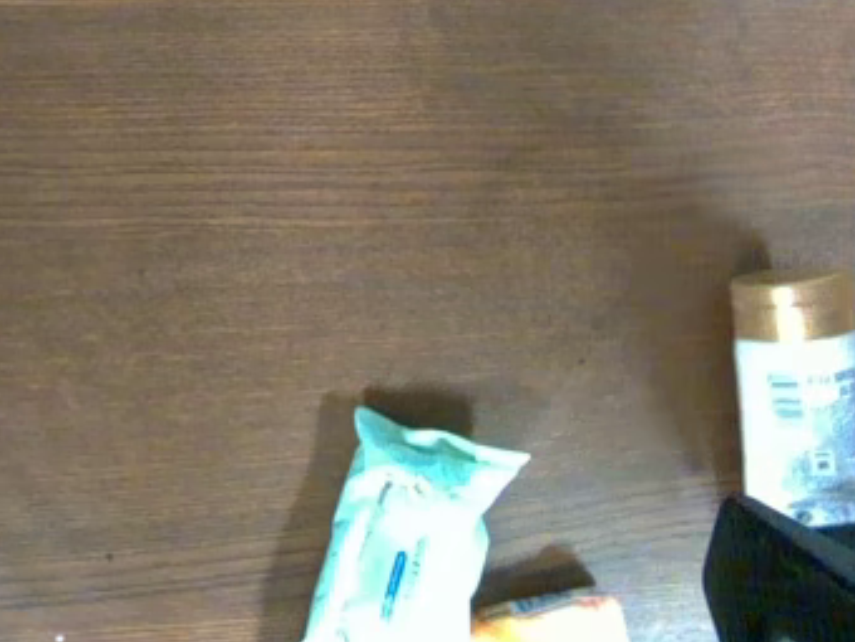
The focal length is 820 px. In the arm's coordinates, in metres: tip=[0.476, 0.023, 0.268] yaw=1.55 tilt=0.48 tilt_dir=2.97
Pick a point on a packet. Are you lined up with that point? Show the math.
Packet: at (391, 613)
Where the gripper would land: (260, 345)
Offset right in the picture ~ 0.056 m
Offset up in the picture ~ -0.111 m
Picture right, in the arm's axes = (cos(yaw), sin(yaw)) = (cos(1.55), sin(1.55)) = (0.021, 1.000)
Picture up, in the arm's axes = (-sin(yaw), cos(yaw)) = (-1.000, 0.021)
Move = offset right * picture right + offset up * picture up = 0.056 * (0.021, 1.000) + (-0.111) * (-1.000, 0.021) = (0.112, 0.054) m
New position = tip + move = (0.476, 0.023) + (0.112, 0.054) = (0.588, 0.077) m
Length of the move = sqrt(0.112**2 + 0.054**2) = 0.124 m
Lined up (within 0.02 m)? 0.124 >= 0.02, so no
